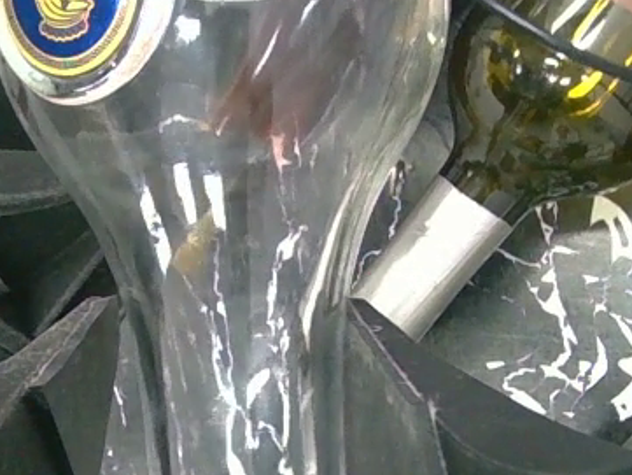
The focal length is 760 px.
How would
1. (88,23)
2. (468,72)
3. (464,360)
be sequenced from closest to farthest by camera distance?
(88,23), (468,72), (464,360)

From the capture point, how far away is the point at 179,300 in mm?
123

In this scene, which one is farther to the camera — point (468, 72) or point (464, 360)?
point (464, 360)

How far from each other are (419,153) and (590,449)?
239 millimetres

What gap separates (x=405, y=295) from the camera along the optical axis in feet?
0.798

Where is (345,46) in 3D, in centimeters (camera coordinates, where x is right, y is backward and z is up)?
(0.4, -12.1, 3.0)

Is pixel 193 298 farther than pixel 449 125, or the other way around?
pixel 449 125

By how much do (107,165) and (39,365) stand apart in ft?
0.114

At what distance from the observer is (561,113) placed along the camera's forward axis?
220 millimetres

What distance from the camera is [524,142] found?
0.228 metres

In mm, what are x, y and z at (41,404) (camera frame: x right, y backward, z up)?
(-34, -92, -21)

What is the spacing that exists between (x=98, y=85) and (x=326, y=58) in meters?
0.036

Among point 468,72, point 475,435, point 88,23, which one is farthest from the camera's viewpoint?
point 468,72

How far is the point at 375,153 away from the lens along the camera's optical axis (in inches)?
5.21

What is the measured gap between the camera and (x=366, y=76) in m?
0.125

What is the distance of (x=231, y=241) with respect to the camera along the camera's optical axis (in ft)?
0.399

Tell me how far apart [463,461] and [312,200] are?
6.1 centimetres

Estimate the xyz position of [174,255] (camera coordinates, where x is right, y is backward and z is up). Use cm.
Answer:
(-2.3, -12.2, -0.3)

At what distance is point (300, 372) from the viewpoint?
0.127 m

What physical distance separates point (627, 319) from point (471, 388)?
0.200 meters

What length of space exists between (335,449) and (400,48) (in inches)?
2.70

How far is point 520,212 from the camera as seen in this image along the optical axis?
24.0 cm

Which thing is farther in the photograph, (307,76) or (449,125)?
(449,125)
